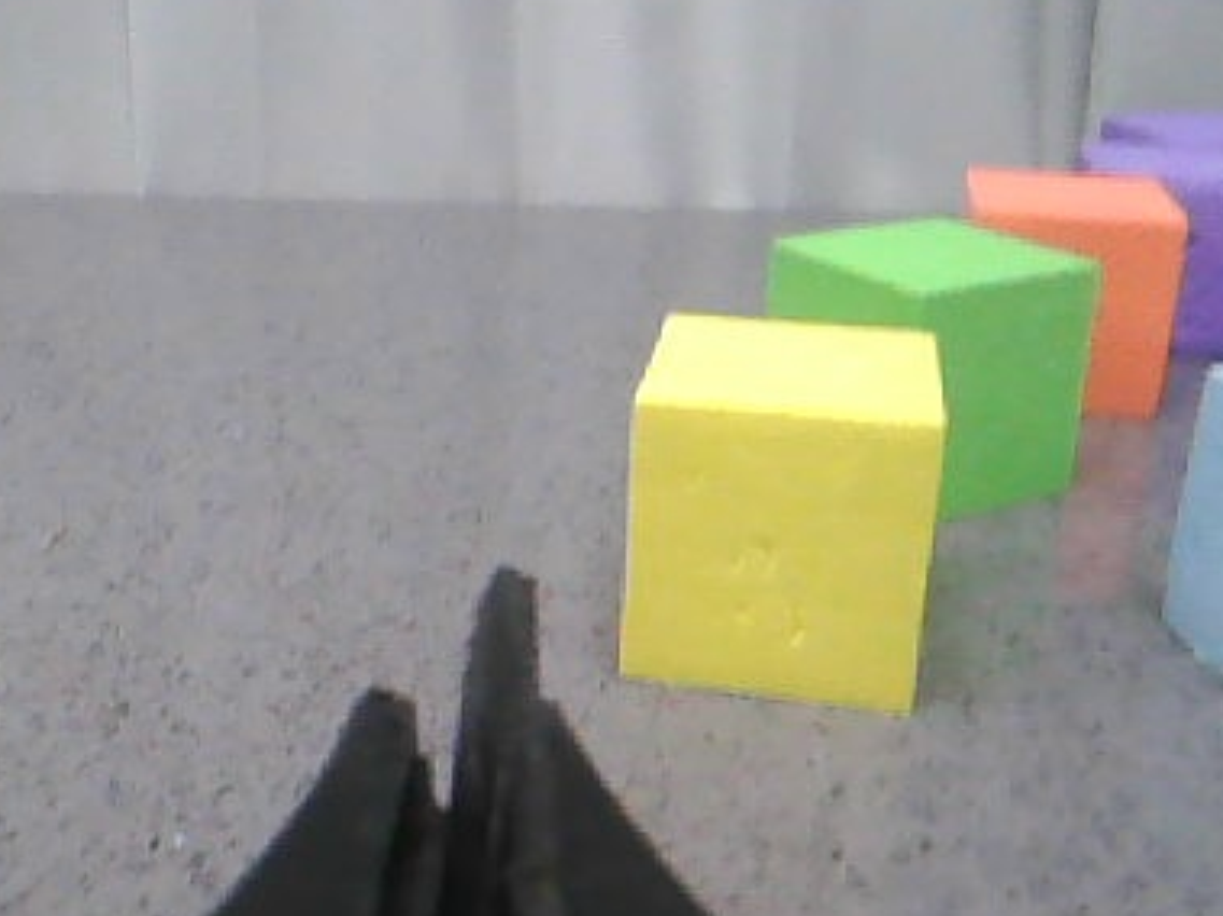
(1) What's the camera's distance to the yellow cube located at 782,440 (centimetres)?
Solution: Looks like 30.7cm.
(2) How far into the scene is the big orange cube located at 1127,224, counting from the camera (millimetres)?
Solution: It's 464mm away.
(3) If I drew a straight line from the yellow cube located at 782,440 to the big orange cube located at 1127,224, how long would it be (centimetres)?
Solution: Roughly 21.4cm in a straight line.
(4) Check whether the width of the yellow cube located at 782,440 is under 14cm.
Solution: yes
